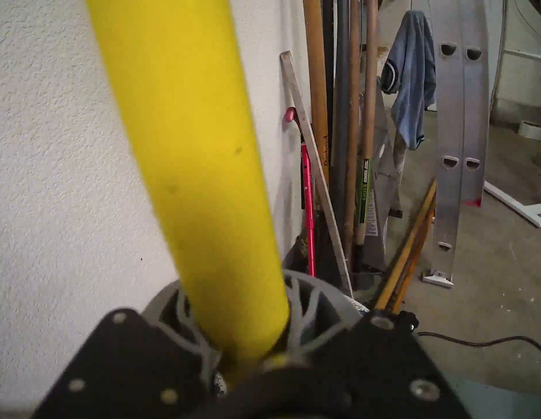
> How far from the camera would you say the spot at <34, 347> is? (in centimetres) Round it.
24
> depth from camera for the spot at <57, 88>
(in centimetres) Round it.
21
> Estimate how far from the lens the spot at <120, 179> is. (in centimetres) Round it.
29
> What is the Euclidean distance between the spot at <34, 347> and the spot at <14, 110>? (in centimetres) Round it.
23
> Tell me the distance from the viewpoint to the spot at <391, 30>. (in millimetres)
2342
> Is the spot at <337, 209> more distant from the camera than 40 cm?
yes
